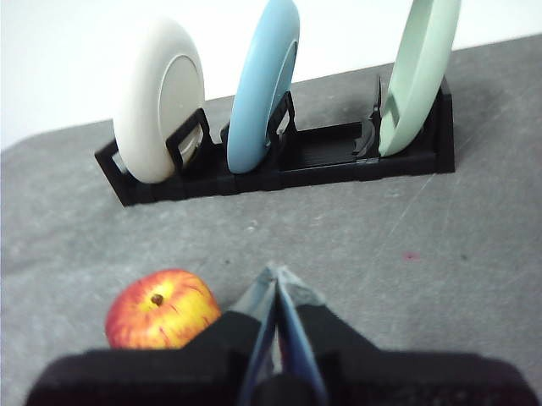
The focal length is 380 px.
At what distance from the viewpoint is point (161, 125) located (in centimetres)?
43.1

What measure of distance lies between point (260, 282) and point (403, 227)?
0.243m

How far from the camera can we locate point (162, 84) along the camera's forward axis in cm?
41.8

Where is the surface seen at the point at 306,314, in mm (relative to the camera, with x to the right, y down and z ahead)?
(7, 28, 95)

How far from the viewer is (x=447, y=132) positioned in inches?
14.27

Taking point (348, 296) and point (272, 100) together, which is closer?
point (348, 296)

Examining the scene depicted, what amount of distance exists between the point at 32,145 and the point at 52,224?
20.16 inches

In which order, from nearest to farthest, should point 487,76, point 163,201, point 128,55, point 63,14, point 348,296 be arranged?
point 348,296 < point 128,55 < point 163,201 < point 487,76 < point 63,14

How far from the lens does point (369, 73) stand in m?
0.693

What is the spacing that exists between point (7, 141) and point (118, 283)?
0.868 meters

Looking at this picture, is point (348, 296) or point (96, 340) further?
point (96, 340)

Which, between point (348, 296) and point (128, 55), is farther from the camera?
point (128, 55)

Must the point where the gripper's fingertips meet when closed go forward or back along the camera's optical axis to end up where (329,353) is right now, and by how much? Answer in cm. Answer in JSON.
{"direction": "back", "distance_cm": 6.3}

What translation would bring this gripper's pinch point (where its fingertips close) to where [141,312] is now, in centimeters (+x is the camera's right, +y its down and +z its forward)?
(-8.2, 4.1, 9.7)

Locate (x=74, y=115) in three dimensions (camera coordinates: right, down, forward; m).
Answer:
(-0.490, -0.209, 0.927)

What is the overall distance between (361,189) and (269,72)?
0.148 m

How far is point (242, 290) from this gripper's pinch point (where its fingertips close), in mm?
192

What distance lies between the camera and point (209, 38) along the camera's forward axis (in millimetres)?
762

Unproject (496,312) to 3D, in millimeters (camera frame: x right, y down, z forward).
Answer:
(137, 70, 241)

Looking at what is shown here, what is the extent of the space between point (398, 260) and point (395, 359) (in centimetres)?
25.4

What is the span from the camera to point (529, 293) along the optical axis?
0.245 m

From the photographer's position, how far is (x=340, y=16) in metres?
0.690

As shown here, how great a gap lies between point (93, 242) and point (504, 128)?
0.478 m

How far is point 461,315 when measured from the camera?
246mm

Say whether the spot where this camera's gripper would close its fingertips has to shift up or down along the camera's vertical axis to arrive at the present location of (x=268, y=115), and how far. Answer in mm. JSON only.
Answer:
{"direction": "up", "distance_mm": 114}

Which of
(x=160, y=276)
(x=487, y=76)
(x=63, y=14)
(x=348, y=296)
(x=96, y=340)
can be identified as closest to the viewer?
(x=160, y=276)

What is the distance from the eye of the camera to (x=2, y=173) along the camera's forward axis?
2.572ft
